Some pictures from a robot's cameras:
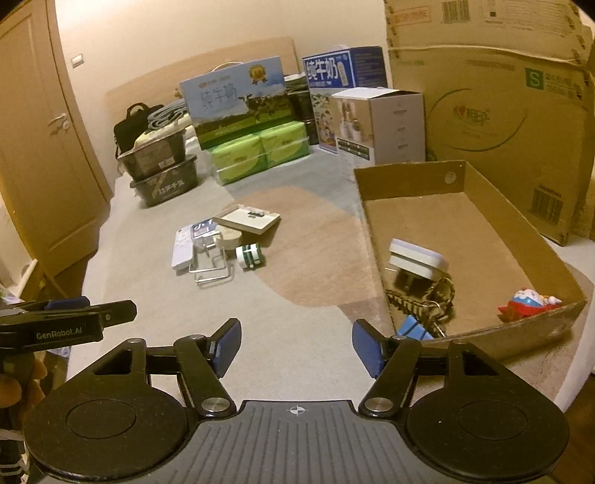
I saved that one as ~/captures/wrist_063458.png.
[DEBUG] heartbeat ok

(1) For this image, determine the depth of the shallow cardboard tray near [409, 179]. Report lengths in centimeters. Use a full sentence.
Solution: The z-distance from the camera to the shallow cardboard tray near [409, 179] is 43.9 centimeters.
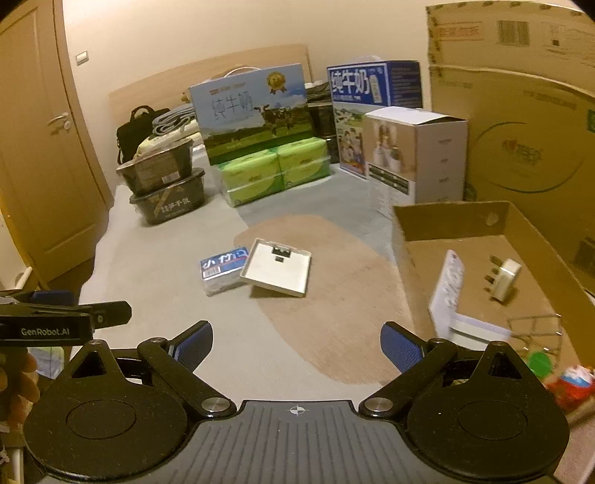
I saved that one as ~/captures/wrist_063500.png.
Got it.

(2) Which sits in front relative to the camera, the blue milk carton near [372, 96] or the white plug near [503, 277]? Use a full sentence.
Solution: The blue milk carton near [372, 96] and the white plug near [503, 277] differ in depth, and the closer of them is the white plug.
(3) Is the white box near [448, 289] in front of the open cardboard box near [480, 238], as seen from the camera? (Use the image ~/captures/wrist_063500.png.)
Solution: Yep.
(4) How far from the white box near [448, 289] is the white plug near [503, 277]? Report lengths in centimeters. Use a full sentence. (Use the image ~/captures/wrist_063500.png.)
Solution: Going straight from the white plug near [503, 277] to the white box near [448, 289] covers 7.4 centimeters.
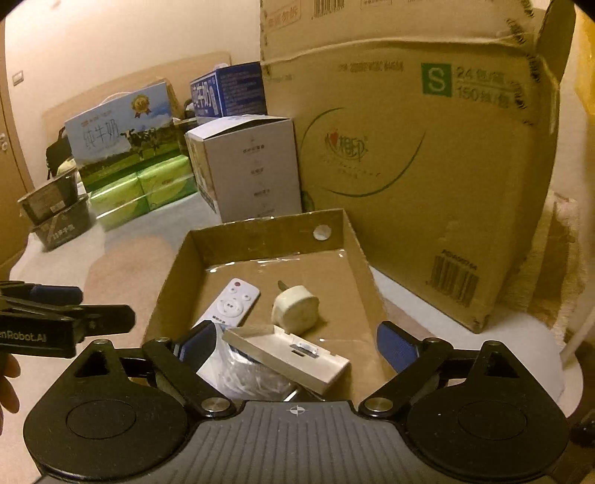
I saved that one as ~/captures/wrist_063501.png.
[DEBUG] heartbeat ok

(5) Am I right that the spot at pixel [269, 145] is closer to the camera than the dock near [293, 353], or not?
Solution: Nope.
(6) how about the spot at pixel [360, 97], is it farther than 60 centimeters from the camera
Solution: Nope.
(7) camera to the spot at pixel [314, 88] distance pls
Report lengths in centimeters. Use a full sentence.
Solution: The camera is separated from the spot at pixel [314, 88] by 29.5 centimeters.
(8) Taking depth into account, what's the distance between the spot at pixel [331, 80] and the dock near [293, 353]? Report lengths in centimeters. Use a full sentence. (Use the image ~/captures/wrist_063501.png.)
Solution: The vector from the spot at pixel [331, 80] to the dock near [293, 353] has a length of 28.1 centimeters.
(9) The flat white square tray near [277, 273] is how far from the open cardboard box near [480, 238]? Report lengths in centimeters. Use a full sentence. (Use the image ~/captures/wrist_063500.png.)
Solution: The estimated distance from the flat white square tray near [277, 273] to the open cardboard box near [480, 238] is 33.0 centimeters.
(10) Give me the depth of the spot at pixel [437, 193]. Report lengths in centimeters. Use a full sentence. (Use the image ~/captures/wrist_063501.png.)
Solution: The range from the camera to the spot at pixel [437, 193] is 22.7 centimeters.
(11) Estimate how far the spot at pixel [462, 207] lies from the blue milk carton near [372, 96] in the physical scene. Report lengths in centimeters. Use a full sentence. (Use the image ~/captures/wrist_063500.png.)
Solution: Going straight from the blue milk carton near [372, 96] to the spot at pixel [462, 207] covers 28.7 centimeters.
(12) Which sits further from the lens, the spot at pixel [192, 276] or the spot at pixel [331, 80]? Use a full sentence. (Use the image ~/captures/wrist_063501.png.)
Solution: Of the spot at pixel [331, 80] and the spot at pixel [192, 276], the more remote from the camera is the spot at pixel [192, 276].
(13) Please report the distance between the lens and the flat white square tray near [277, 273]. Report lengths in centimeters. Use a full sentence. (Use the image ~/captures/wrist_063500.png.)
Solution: The z-distance from the camera to the flat white square tray near [277, 273] is 38.1 centimeters.
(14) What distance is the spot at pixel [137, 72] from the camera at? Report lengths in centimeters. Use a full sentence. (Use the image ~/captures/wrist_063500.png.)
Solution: The camera is separated from the spot at pixel [137, 72] by 119.9 centimeters.
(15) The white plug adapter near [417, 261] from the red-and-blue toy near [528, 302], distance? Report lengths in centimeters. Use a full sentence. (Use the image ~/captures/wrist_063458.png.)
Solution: The straight-line distance between the white plug adapter near [417, 261] and the red-and-blue toy near [528, 302] is 13.0 centimeters.
